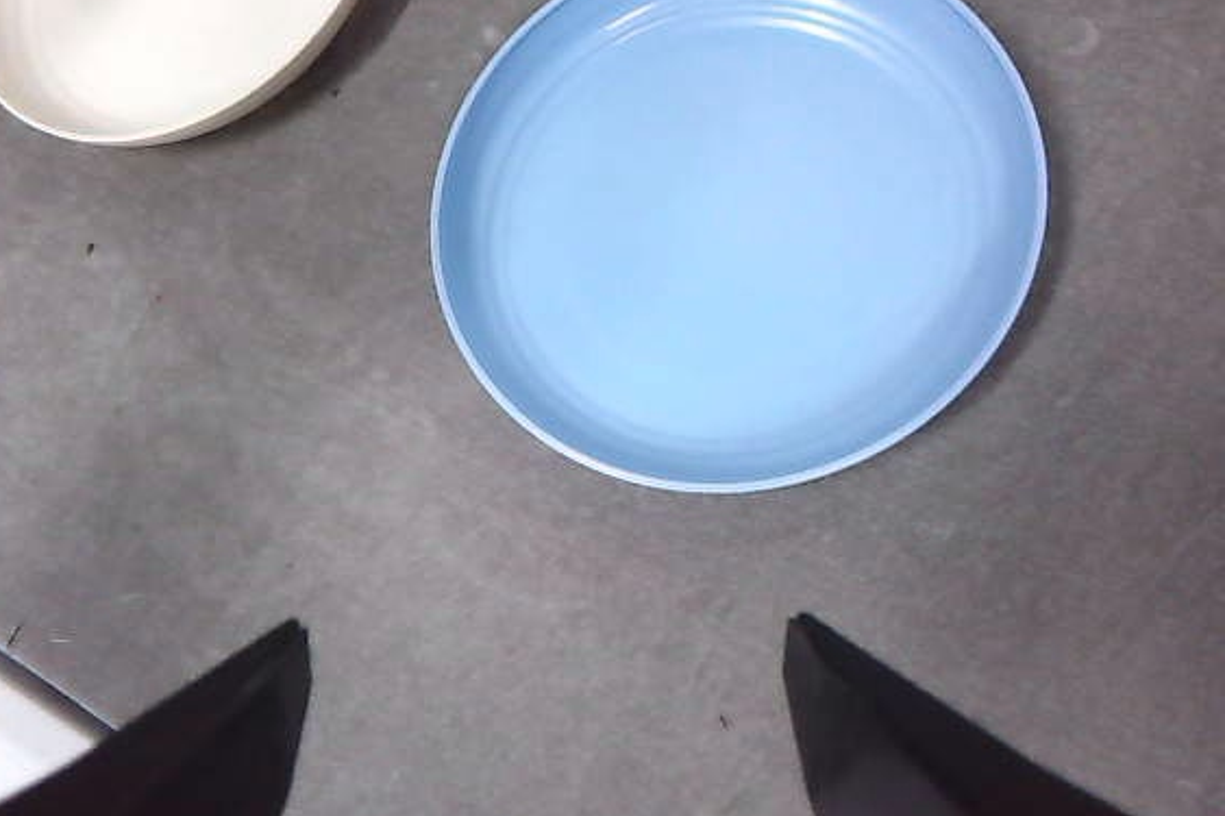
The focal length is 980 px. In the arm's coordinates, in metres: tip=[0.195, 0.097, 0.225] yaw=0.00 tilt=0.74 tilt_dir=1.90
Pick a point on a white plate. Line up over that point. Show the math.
White plate: pixel (129, 20)
Going straight down, the gripper lands at: (725, 709)
Gap right in the image ≈ -0.239 m
Gap up in the image ≈ 0.286 m
Image right, in the arm's axes = (cos(yaw), sin(yaw)) = (cos(0.00), sin(0.00)) = (1.000, 0.000)
Image up, in the arm's axes = (-sin(yaw), cos(yaw)) = (0.000, 1.000)
Move = gap right × image right + gap up × image up = -0.239 × (1.000, 0.000) + 0.286 × (0.000, 1.000) = (-0.239, 0.286) m
Goal = tip + move = (0.195, 0.097) + (-0.239, 0.286) = (-0.044, 0.383) m
Length of the move = √((-0.239)² + 0.286²) = 0.373 m
Lined up already (within 0.02 m)? 0.373 ≥ 0.02, so no
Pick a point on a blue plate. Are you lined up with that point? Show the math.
Blue plate: pixel (738, 201)
Going straight down, the gripper lands at: (725, 709)
Gap right in the image ≈ 0.014 m
Gap up in the image ≈ 0.171 m
Image right, in the arm's axes = (cos(yaw), sin(yaw)) = (cos(0.00), sin(0.00)) = (1.000, 0.000)
Image up, in the arm's axes = (-sin(yaw), cos(yaw)) = (0.000, 1.000)
Move = gap right × image right + gap up × image up = 0.014 × (1.000, 0.000) + 0.171 × (0.000, 1.000) = (0.014, 0.171) m
Goal = tip + move = (0.195, 0.097) + (0.014, 0.171) = (0.209, 0.268) m
Length of the move = √(0.014² + 0.171²) = 0.172 m
Lined up (within 0.02 m)? 0.172 ≥ 0.02, so no
